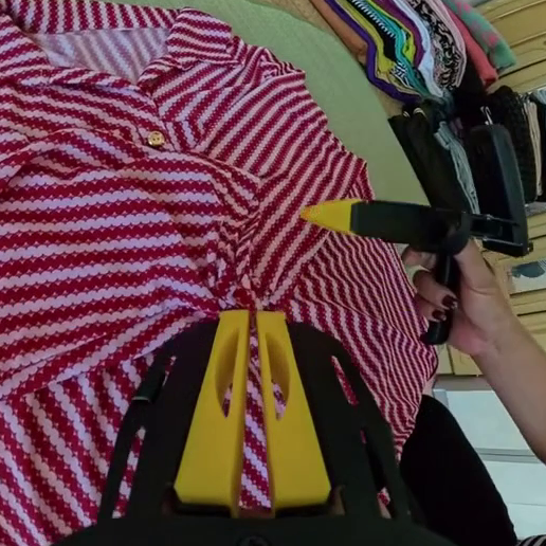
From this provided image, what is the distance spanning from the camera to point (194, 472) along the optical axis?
0.192ft

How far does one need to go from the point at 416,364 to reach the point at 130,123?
0.492 m

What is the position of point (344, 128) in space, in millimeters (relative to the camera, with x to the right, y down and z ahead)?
(130, -266, 513)

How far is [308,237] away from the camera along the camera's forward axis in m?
0.340

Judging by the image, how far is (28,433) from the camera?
0.435 ft

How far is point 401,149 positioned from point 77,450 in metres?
0.835

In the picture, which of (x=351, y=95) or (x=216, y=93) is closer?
(x=216, y=93)

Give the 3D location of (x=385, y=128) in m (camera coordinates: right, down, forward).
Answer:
(0.274, -0.359, 0.669)

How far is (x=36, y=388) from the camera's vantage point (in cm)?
14.3

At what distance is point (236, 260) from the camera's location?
26.2cm

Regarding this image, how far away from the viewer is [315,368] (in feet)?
0.299

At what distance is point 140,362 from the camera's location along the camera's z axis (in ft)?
0.649

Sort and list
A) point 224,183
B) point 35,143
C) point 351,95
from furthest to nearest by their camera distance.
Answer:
1. point 351,95
2. point 224,183
3. point 35,143

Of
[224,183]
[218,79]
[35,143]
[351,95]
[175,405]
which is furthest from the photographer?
[351,95]

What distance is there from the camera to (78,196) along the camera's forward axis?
18.9 centimetres

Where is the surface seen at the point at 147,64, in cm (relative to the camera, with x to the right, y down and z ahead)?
(-13.5, -24.3, 27.9)

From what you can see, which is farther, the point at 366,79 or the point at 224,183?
the point at 366,79

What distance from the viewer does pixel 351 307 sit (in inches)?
14.23

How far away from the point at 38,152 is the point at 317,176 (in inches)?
12.59

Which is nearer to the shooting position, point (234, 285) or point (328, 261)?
point (234, 285)

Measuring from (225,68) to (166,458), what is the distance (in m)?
0.435

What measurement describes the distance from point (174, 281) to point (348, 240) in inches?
10.31

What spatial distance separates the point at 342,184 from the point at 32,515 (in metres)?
0.490
